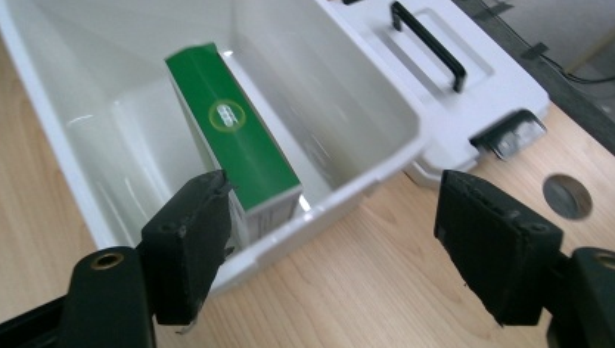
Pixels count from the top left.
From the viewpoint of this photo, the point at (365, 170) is ten inches away.
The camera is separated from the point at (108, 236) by five inches.
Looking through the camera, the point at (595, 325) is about two inches away.
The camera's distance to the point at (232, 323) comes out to ten inches.
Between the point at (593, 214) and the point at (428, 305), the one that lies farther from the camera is the point at (593, 214).
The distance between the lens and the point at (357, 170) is eleven inches.
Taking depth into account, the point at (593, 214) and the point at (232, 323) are fourteen inches apart.
